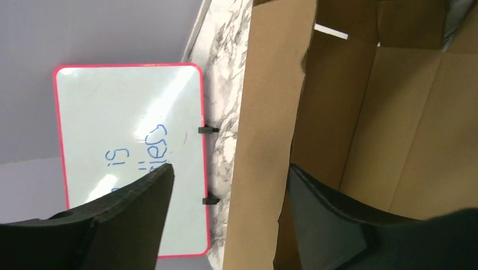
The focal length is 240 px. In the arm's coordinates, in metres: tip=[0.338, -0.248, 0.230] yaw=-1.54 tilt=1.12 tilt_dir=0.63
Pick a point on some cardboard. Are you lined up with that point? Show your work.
Cardboard: at (377, 112)
Spot straight below the gripper: (260, 164)
Offset right in the image ≈ 0.010 m
Offset up in the image ≈ 0.043 m
Image right, in the arm's axes = (cos(yaw), sin(yaw)) = (cos(-1.54), sin(-1.54)) = (0.031, -1.000)
Image up, in the arm's axes = (-sin(yaw), cos(yaw)) = (1.000, 0.031)
Move = offset right * image right + offset up * image up = 0.010 * (0.031, -1.000) + 0.043 * (1.000, 0.031) = (0.043, -0.009) m
Target = tip + move = (0.338, -0.248) + (0.043, -0.009) = (0.381, -0.257) m
Distance to move = sqrt(0.043^2 + (-0.009)^2) = 0.044 m
Lined up (within 0.02 m)? 0.044 >= 0.02, so no
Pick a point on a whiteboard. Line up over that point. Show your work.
Whiteboard: at (130, 107)
Spot straight below the gripper: (260, 164)
Offset right in the image ≈ -0.410 m
Offset up in the image ≈ 0.072 m
Image right, in the arm's axes = (cos(yaw), sin(yaw)) = (cos(-1.54), sin(-1.54)) = (0.031, -1.000)
Image up, in the arm's axes = (-sin(yaw), cos(yaw)) = (1.000, 0.031)
Move = offset right * image right + offset up * image up = -0.410 * (0.031, -1.000) + 0.072 * (1.000, 0.031) = (0.059, 0.412) m
Target = tip + move = (0.338, -0.248) + (0.059, 0.412) = (0.397, 0.164) m
Distance to move = sqrt(0.059^2 + 0.412^2) = 0.416 m
Lined up to begin with (within 0.02 m)? 0.416 >= 0.02, so no
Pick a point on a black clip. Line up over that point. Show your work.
Black clip: at (211, 201)
Spot straight below the gripper: (260, 164)
Offset right in the image ≈ -0.306 m
Offset up in the image ≈ -0.126 m
Image right, in the arm's axes = (cos(yaw), sin(yaw)) = (cos(-1.54), sin(-1.54)) = (0.031, -1.000)
Image up, in the arm's axes = (-sin(yaw), cos(yaw)) = (1.000, 0.031)
Move = offset right * image right + offset up * image up = -0.306 * (0.031, -1.000) + (-0.126) * (1.000, 0.031) = (-0.135, 0.302) m
Target = tip + move = (0.338, -0.248) + (-0.135, 0.302) = (0.203, 0.054) m
Distance to move = sqrt((-0.135)^2 + 0.302^2) = 0.331 m
Lined up to begin with (within 0.02 m)? 0.331 >= 0.02, so no
